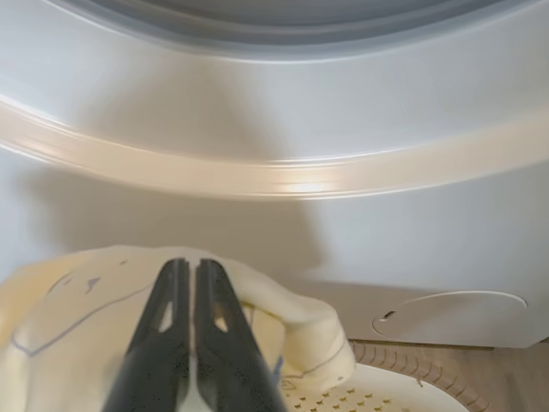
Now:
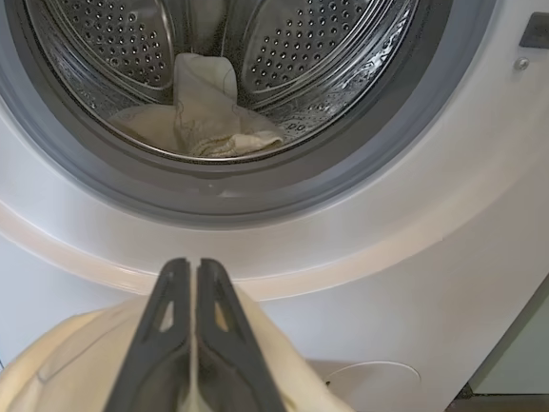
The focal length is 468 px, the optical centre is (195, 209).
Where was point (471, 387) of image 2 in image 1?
out of view
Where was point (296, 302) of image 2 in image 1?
[384, 202]
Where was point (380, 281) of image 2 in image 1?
[548, 171]
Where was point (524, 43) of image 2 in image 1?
out of view
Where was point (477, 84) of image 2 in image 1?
out of view
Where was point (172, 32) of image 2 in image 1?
out of view
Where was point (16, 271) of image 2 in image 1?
out of view
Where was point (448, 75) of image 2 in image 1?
out of view
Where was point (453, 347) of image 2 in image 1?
out of view
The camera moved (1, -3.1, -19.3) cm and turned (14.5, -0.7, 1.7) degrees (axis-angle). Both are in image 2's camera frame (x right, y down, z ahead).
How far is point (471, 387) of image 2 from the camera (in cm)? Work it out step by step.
Match in image 1: out of view, so can't triangulate
Estimated depth ≈ 52.6 cm
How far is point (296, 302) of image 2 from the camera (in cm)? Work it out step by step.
Match in image 1: (384, 202)
Lens distortion: small
Without the rotation = (384, 202) rotated by (-14.5, 0.7, -1.7) degrees = (398, 317)
Parallax in x = 398 − 296 = 102 px
Pixels from centre = 398 − 195 = 203 px
Depth = (focal length × move right − pixels from centre × move ahead) ÷ parallax = (468 × 1 − 203 × (-19.3)) ÷ 102 = (468 − (-3917.9)) ÷ 102 = 4385.9 ÷ 102 = 43.0 cm
